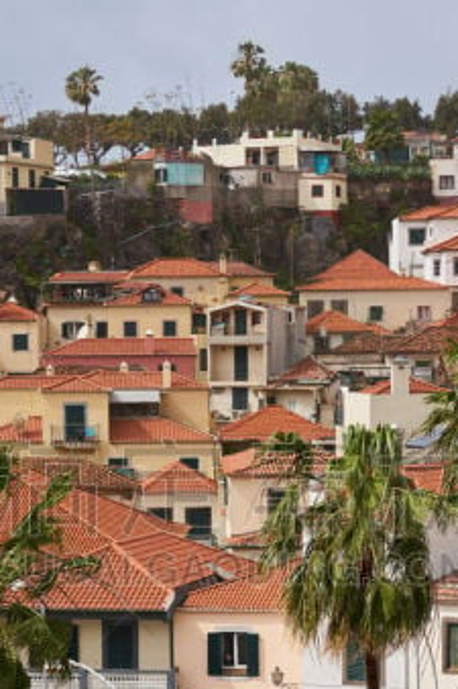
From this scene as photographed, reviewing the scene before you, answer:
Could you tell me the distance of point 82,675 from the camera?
6721cm

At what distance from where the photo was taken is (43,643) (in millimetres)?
30336

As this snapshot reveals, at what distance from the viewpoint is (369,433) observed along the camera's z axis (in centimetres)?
3702

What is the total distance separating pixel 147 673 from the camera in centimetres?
6752

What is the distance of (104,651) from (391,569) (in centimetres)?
3231

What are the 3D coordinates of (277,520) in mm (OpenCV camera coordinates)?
(800, 2877, 37137)

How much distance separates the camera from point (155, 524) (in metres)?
77.6

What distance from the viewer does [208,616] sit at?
2666 inches

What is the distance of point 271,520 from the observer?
3723 centimetres

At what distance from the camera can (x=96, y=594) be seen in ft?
225

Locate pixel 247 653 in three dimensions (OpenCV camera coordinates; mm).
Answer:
(546, 9187, 67434)

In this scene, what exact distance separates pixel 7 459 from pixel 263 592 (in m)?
36.9

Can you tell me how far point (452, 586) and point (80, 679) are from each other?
11.7m

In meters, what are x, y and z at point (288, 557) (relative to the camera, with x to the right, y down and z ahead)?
(0.97, 3.48, 37.18)

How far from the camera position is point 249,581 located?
6921 cm

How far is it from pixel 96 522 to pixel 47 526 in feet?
144

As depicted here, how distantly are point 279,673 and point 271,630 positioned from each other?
1.29 metres
